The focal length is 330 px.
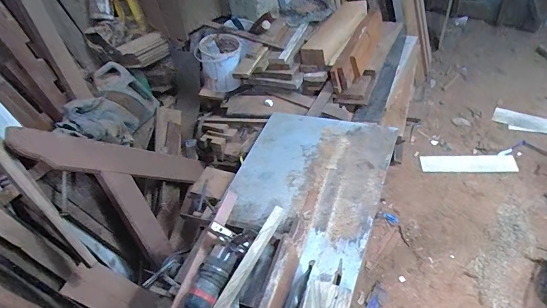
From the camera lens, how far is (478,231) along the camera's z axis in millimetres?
1501

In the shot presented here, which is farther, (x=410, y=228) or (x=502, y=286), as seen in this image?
(x=410, y=228)

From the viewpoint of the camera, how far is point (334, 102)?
1.511m

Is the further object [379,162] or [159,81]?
[159,81]

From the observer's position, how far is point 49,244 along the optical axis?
1094 mm

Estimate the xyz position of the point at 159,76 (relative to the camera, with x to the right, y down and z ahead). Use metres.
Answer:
(-0.588, -0.402, 1.728)

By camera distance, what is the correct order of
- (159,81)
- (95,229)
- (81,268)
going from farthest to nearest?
1. (159,81)
2. (95,229)
3. (81,268)

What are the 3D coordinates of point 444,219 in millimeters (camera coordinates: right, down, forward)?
(803, 307, 1568)

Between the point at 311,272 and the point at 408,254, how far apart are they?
72.8 cm

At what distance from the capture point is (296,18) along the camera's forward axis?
68.57 inches

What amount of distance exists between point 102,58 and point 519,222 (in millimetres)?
1969

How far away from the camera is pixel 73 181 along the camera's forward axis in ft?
3.727

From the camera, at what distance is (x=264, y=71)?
4.937 ft

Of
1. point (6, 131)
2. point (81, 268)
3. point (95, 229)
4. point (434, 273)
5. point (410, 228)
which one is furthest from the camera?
point (410, 228)

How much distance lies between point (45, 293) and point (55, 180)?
365 millimetres

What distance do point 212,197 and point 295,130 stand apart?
42.4 cm

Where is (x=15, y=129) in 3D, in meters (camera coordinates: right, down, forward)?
(-0.769, -0.073, 0.996)

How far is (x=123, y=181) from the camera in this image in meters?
1.247

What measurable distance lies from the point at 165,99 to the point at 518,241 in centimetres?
173.8

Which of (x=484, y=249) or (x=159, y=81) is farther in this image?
(x=159, y=81)

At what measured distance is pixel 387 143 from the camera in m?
1.180

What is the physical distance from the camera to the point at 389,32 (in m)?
1.809

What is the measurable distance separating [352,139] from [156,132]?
957mm
